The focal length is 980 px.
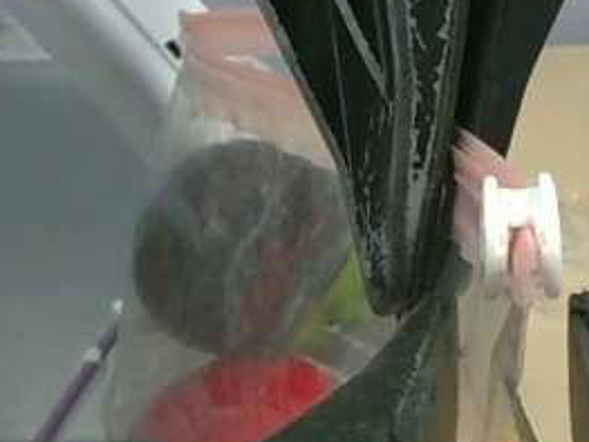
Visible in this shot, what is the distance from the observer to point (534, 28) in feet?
0.486

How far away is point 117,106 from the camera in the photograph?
428 mm

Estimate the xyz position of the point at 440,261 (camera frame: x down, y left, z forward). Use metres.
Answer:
(0.007, -0.024, 0.159)

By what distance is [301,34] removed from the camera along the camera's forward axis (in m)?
0.178

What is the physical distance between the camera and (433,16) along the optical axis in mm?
142

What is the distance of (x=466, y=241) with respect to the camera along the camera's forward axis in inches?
5.95

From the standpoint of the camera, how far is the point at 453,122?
154 millimetres

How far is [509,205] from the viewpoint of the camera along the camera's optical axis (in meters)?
0.120

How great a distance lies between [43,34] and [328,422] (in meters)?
0.360

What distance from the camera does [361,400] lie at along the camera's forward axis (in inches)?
3.74

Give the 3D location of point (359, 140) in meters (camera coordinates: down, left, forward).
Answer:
(-0.014, -0.011, 0.168)

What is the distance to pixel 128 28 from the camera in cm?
40.5

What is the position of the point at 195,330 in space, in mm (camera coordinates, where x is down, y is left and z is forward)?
(28, 24, 270)
